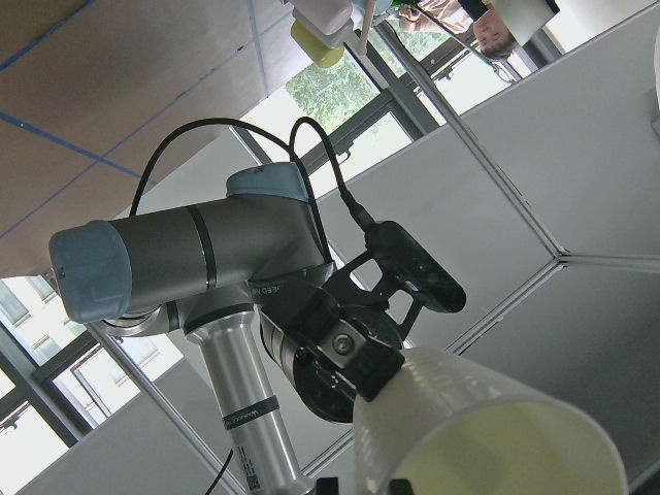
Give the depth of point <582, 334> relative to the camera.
258.2cm
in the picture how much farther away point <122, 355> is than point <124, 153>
29.5cm
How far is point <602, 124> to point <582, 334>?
109.9cm
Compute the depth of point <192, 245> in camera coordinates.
40.9cm
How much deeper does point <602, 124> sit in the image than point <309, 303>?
211.3cm
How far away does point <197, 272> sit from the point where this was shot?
41.4cm
